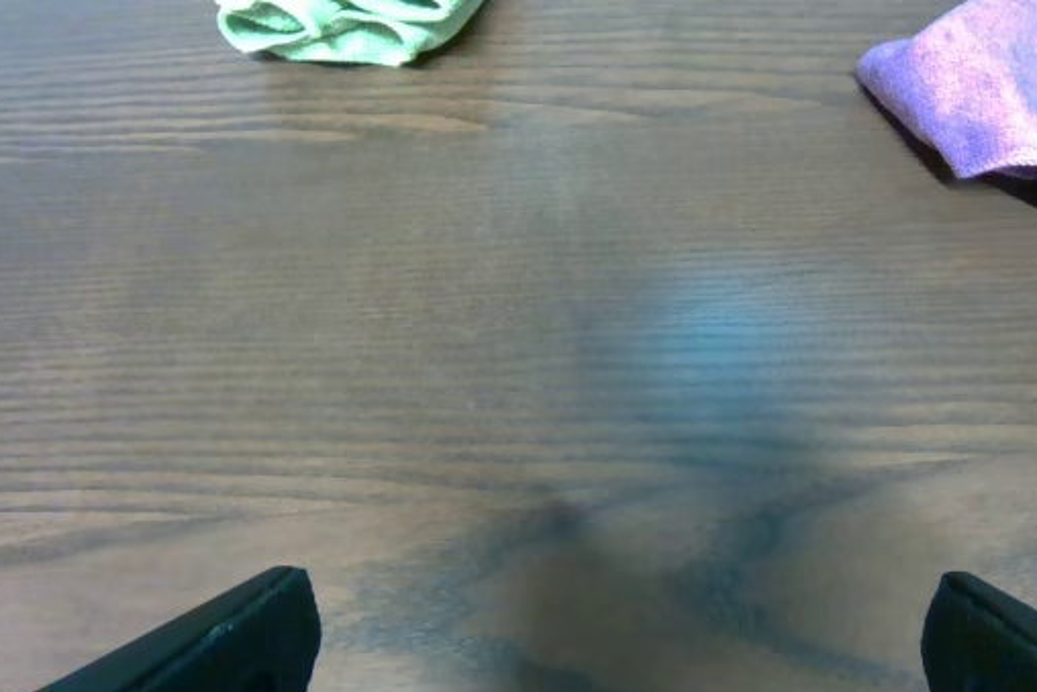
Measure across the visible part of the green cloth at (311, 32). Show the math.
True size ≈ 10.9 cm
Edge pixels: (223, 32), (456, 32)
Size in pixels = 456 - 223 = 233 px
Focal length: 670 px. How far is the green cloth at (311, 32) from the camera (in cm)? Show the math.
Depth = focal length * true size / size in pixels = 670 * 10.9 / 233 = 31.3 cm
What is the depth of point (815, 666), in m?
0.199
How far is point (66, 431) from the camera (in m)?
0.245
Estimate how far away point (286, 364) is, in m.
0.256
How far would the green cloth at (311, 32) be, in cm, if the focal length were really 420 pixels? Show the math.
Depth = focal length * true size / size in pixels = 420 * 10.9 / 233 = 19.6 cm
